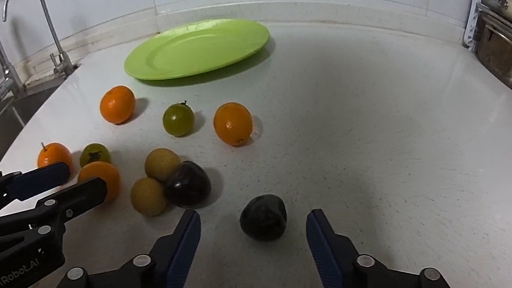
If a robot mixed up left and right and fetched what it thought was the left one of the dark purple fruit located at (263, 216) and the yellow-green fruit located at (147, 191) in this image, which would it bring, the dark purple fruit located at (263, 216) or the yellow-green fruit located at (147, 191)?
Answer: The dark purple fruit.
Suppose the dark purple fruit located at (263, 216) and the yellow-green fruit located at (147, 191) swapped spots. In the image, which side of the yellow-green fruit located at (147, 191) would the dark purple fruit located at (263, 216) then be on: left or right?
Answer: Left.
